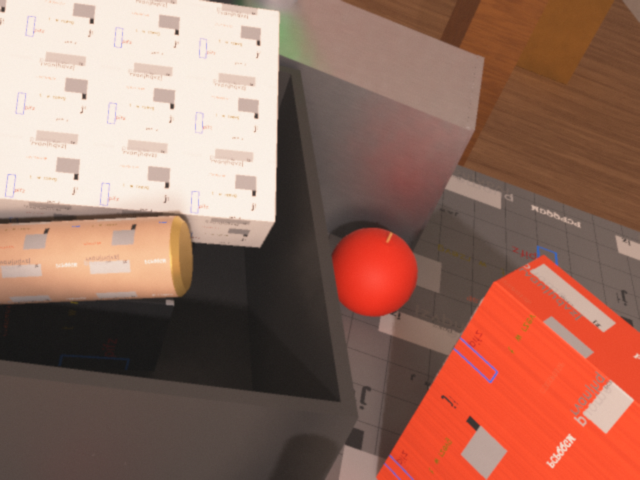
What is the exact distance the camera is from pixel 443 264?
0.921 m

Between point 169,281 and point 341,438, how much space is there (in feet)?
0.488

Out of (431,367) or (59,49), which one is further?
(431,367)

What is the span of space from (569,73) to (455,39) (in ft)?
5.517

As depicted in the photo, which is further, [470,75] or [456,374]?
[470,75]

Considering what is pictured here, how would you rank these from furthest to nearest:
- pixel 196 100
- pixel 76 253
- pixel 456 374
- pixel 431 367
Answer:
pixel 431 367 > pixel 196 100 > pixel 456 374 > pixel 76 253

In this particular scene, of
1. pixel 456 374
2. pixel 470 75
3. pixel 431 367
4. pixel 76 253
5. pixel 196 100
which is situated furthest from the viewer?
pixel 470 75

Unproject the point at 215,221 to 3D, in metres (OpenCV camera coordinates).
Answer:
(-0.075, -0.013, 0.630)

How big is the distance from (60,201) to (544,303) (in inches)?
12.84

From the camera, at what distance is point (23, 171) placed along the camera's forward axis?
59.8 cm

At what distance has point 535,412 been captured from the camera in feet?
1.834

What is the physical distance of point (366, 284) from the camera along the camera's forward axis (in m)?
0.772

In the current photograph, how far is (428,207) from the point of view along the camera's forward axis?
0.857 meters

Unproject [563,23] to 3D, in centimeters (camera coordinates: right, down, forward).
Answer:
(95.0, -84.5, 344.4)

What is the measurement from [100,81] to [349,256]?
0.269 metres

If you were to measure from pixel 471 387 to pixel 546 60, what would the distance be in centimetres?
316.9

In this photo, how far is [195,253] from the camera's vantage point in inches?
31.82

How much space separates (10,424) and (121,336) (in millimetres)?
191

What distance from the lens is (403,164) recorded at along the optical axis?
83.6 cm

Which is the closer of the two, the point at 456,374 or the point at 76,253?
the point at 76,253

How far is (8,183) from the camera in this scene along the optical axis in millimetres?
593

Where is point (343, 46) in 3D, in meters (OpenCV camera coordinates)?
(0.023, -0.186, 0.849)

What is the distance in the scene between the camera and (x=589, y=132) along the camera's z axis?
10.917 feet
